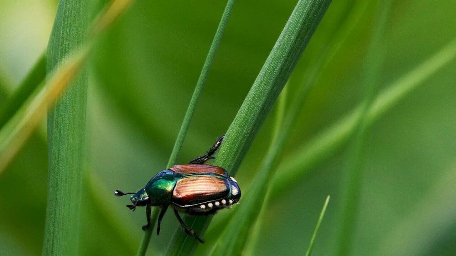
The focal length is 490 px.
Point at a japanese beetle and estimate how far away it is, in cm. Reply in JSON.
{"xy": [188, 191], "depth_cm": 5.0}
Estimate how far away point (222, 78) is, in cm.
5.7
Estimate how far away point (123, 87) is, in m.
0.054
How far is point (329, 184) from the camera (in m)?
0.056
